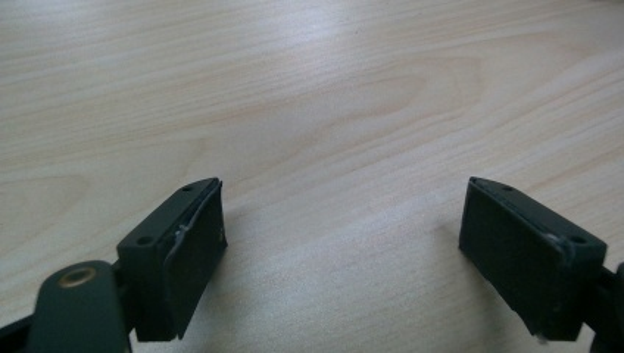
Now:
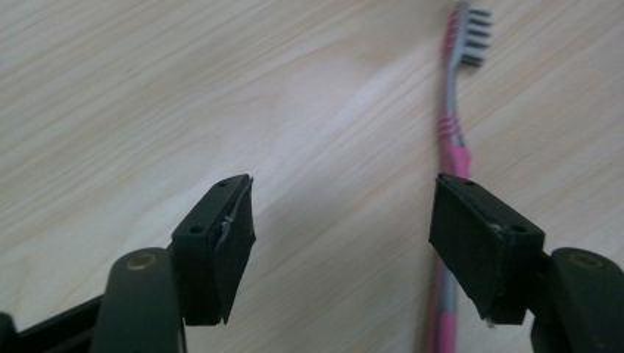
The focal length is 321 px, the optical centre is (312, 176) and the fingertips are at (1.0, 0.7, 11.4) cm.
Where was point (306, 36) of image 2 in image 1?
[509, 24]
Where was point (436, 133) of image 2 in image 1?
out of view
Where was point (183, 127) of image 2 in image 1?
[385, 66]
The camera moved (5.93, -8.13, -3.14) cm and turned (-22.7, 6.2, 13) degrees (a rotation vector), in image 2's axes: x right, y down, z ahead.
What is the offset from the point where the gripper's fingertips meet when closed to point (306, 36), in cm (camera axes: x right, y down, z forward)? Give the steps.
In image 1: (509, 24)
Lens distortion: small
Without the rotation = (509, 24) rotated by (22.7, -6.2, -13) degrees = (459, -218)
Shift in y = -218 - 36 = -254 px
Pixels from centre = -218 - 176 = -394 px
Depth = (focal length × move down - pixels from centre × move ahead) / shift = (321 × (-8.13) - (-394) × (-3.14)) / (-254) = (-2609.73 - 1237.16) / (-254) = -3846.89 / (-254) = 15.1 cm
Right of the camera = (x - centre x) × depth / focal length = (306 - 312) × 15.1 / 321 = -0.3 cm
Down from the camera = (y - centre y) × depth / focal length = (36 - 176) × 15.1 / 321 = -6.6 cm
Offset = (right, down, depth) - fingertips = (-0.3, -6.6, 15.1) - (1.0, 0.7, 11.4) = (-1.3, -7.3, 3.7) cm
If I closed now, would that point be between the fingertips? no
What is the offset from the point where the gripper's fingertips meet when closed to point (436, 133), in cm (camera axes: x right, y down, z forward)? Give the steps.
In image 1: out of view, so can't triangulate
Depth by eye ≈ 14.7 cm
Right of the camera = (x - centre x) × depth / focal length = (436 - 312) × 14.7 / 321 = 5.7 cm
Down from the camera = (y - centre y) × depth / focal length = (133 - 176) × 14.7 / 321 = -2.0 cm
Offset = (right, down, depth) - fingertips = (5.7, -2.0, 14.7) - (1.0, 0.7, 11.4) = (4.7, -2.7, 3.3) cm
If I closed now, would that point be between the fingertips? no
